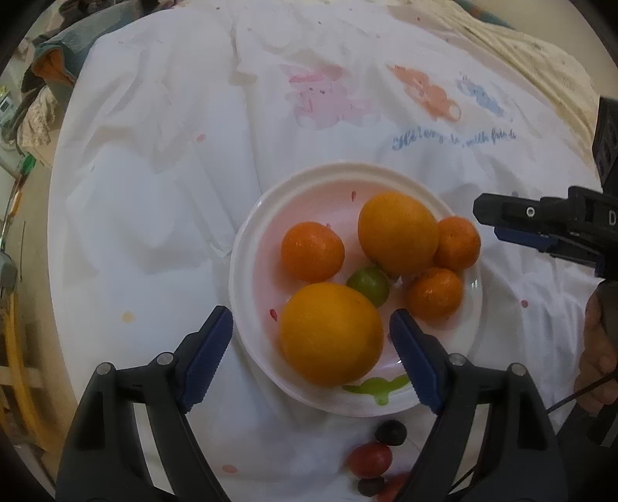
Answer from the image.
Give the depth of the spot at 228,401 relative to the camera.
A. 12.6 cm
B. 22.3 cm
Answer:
A
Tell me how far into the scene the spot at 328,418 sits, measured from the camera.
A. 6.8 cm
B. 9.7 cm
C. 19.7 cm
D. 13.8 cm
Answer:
D
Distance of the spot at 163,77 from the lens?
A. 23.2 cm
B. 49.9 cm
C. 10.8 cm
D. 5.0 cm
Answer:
A
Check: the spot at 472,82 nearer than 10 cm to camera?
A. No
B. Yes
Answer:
A
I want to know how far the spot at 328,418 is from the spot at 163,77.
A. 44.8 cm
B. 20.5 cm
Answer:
A
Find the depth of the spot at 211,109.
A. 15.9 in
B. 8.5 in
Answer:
B
